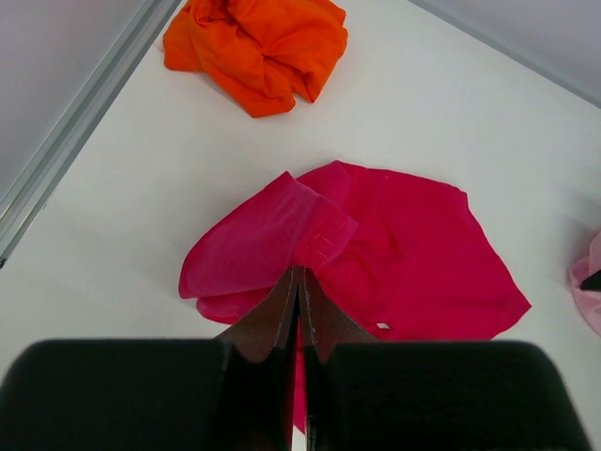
How far apart, point to point, are the spot at [99, 112] and the spot at [548, 264] (millimeters)? Roughly is fine. 640 millimetres
What depth would a depth sensor at the camera report for the spot at [548, 264] (millimeters)? Roughly is fine. 524 millimetres
How much distance separates the camera from the spot at [400, 101] (millimeters)? Roughly is fine. 531 millimetres
the spot at [192, 75] vs the spot at [564, 39], which is further away the spot at [564, 39]
please estimate depth for the spot at [99, 112]
Report lengths in millimeters. Roughly is fine. 450 millimetres
what is distance of the spot at [267, 159] to the camera
Report lengths in millimeters. Roughly is fine. 473 millimetres
From where this photo was taken, how far away is the spot at [67, 271] (millimeters)? Roughly is fine. 404 millimetres
